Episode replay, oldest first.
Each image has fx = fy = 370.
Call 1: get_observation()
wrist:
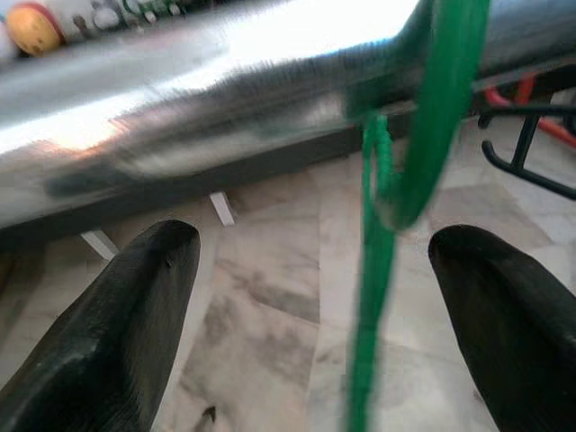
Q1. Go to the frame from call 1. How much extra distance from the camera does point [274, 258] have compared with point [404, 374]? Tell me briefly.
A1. 251 mm, approximately.

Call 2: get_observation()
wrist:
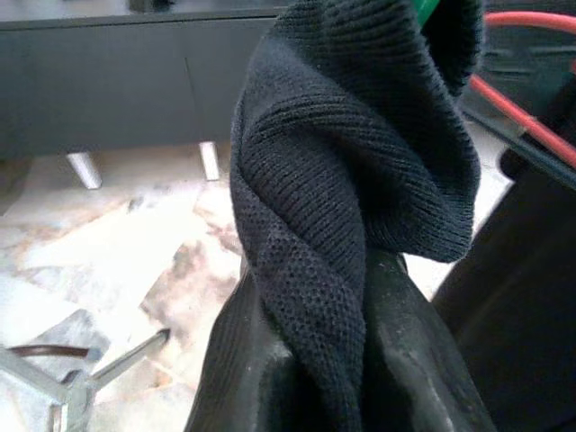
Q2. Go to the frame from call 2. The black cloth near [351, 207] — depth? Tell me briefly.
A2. 62 mm from the camera.

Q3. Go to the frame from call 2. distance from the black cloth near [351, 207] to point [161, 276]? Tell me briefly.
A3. Around 962 mm, point to point.

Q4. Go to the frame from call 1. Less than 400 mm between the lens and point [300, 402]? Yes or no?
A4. no

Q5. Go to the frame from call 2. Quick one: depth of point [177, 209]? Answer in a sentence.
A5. It's 1102 mm away.

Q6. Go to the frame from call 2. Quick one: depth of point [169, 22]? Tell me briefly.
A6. Maybe 793 mm.

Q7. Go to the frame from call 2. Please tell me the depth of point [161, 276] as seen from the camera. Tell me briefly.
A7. Around 947 mm.

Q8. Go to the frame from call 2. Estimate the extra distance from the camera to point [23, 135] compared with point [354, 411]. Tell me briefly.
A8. Just about 861 mm.

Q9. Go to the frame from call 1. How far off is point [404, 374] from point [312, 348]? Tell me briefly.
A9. Somewhere around 205 mm.

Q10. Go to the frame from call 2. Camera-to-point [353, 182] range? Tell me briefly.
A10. Looks like 66 mm.

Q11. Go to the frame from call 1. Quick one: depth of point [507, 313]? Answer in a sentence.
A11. It's 68 mm away.

